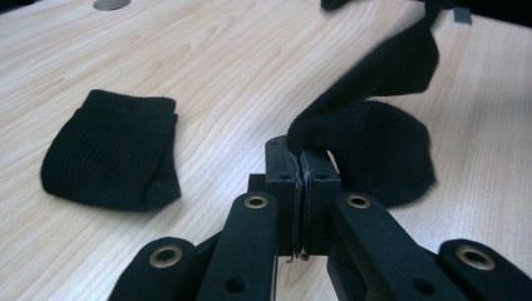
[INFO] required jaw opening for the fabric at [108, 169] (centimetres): 8
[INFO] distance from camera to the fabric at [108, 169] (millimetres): 182
